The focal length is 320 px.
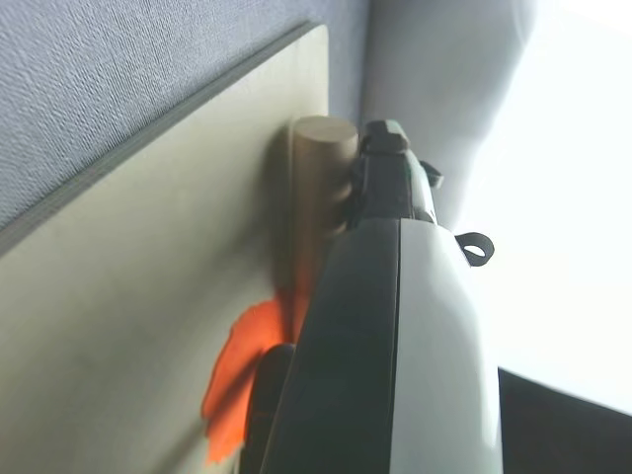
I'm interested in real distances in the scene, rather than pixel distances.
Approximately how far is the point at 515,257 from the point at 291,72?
0.973 ft

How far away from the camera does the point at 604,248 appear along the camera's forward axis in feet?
0.96

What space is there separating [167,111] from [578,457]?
58.9 centimetres

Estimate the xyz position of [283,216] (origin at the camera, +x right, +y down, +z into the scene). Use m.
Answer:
(-0.029, -0.016, 0.160)

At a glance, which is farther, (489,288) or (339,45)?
(489,288)

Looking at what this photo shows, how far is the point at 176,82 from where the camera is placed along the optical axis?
0.08 metres

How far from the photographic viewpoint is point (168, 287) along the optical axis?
0.09 metres

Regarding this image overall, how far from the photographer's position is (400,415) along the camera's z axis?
0.05m

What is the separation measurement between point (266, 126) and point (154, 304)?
0.240ft

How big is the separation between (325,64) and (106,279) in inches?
5.23

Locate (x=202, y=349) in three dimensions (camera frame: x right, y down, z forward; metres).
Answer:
(-0.053, 0.039, 0.122)

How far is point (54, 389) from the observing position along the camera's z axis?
6.8 cm

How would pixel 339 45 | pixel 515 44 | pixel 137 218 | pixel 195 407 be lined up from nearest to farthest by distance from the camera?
pixel 137 218, pixel 195 407, pixel 339 45, pixel 515 44

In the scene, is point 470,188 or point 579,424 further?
point 579,424

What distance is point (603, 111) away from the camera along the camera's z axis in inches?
8.57

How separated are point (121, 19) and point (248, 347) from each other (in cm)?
13.8

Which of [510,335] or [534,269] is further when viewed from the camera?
[510,335]

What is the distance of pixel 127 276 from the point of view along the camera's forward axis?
0.08 meters

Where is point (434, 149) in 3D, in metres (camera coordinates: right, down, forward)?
(0.078, -0.083, 0.268)

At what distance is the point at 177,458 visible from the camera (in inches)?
4.95

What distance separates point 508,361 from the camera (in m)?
0.46

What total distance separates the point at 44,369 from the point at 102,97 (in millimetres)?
59

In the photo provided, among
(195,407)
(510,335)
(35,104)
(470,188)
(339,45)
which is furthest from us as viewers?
(510,335)
